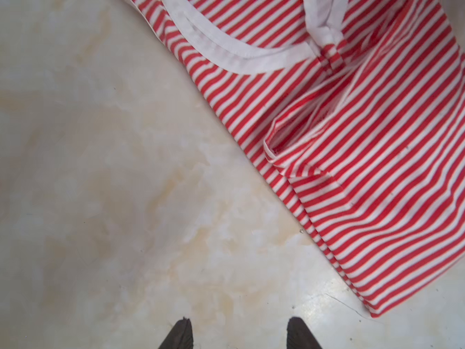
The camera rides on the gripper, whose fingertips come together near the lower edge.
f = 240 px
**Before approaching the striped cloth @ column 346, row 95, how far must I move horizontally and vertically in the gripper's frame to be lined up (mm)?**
95 right, then 76 up

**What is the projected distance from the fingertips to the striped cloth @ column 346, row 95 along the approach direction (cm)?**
15.5

